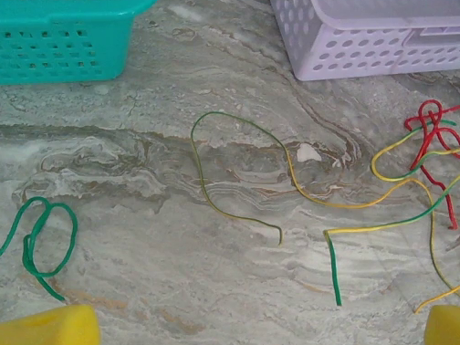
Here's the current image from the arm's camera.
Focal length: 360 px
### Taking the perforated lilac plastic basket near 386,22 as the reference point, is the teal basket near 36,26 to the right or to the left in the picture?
left

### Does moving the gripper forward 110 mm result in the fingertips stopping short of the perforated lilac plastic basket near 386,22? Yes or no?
yes

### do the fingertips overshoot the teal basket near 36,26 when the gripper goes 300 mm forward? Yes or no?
yes

